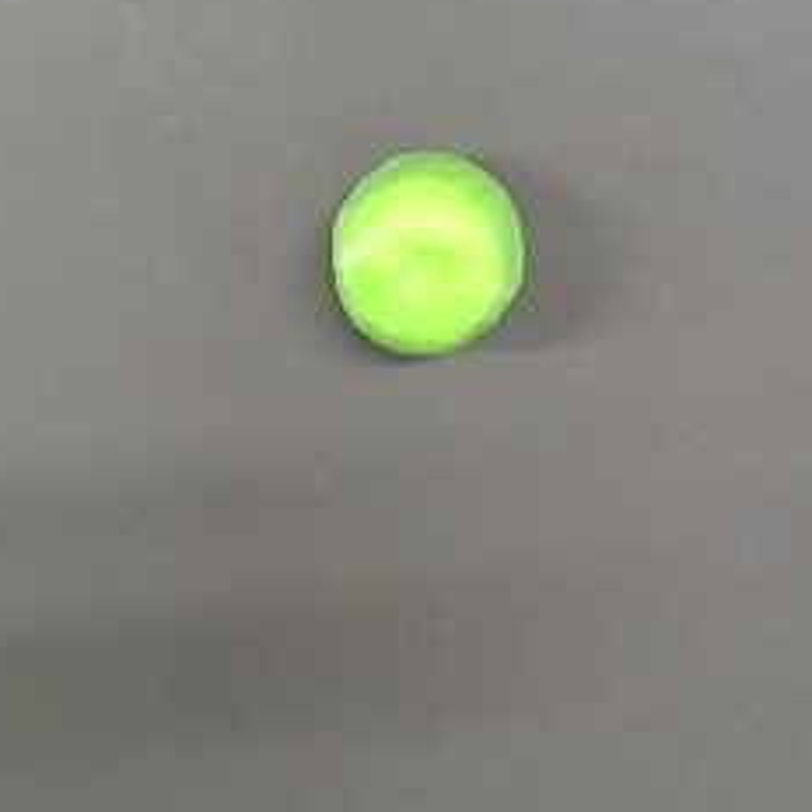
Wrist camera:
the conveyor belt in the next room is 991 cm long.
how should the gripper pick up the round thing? come down from straight above and close gently on opposite sides so it doesn't roll away.
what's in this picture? a single bright green round object sits on a plain grey surface, with a soft shadow beside it.
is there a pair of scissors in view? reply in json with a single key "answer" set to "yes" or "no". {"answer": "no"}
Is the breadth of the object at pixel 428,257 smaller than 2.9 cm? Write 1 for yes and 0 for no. 0
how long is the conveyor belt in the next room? it's 991 cm long.
